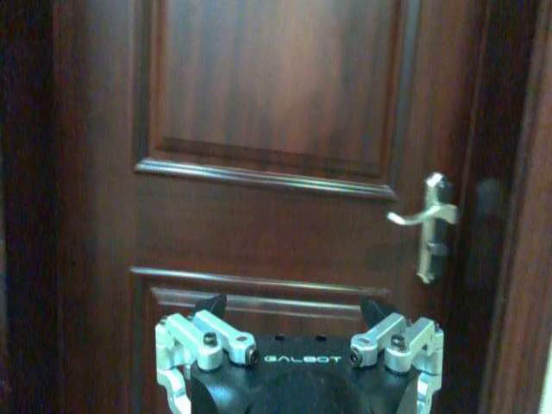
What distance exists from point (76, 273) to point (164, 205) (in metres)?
0.167

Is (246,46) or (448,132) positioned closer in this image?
(246,46)

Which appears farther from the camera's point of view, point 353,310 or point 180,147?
point 353,310

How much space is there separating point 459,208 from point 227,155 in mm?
398

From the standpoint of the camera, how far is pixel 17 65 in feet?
1.174

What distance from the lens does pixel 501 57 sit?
420 mm

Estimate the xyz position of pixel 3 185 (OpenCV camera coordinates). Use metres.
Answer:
(-0.347, -0.024, 0.349)

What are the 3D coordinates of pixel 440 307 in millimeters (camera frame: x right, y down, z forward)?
(285, 129, 495)

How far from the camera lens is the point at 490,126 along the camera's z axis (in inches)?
16.95

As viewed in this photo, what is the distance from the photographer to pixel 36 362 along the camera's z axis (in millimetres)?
416

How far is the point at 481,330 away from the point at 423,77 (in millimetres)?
312

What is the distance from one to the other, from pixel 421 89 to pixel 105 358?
62.8 cm

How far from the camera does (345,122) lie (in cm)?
45.8

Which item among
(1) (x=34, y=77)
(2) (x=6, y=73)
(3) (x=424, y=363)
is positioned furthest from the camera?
(1) (x=34, y=77)

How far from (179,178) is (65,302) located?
0.794 ft

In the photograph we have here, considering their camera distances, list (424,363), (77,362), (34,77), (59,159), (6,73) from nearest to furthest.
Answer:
(424,363) → (6,73) → (34,77) → (59,159) → (77,362)

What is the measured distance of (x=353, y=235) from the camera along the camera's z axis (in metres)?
0.475

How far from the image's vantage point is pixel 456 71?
46.0 centimetres

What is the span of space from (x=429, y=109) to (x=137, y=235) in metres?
0.506

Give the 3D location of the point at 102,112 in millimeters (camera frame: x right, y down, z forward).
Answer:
(-275, -114, 430)

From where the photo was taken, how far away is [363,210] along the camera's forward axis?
47.1cm

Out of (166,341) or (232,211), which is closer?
(166,341)

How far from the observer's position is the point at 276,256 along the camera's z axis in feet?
1.541
